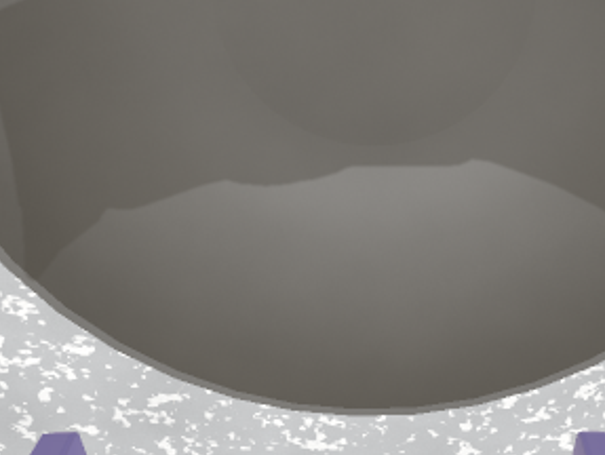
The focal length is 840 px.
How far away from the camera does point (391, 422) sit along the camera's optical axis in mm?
312

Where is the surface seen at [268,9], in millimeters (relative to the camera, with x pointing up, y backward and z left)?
(54, -218, 8)

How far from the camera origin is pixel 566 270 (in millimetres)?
230

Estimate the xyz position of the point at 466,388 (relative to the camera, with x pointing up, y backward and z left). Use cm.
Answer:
(-4.5, -23.0, -4.6)

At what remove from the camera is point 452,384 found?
9.13 inches

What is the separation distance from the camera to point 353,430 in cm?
31.5

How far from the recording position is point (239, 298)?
0.242 m

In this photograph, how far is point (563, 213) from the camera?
0.757 feet

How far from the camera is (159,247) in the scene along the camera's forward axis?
235mm

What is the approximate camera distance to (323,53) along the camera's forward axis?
0.734ft
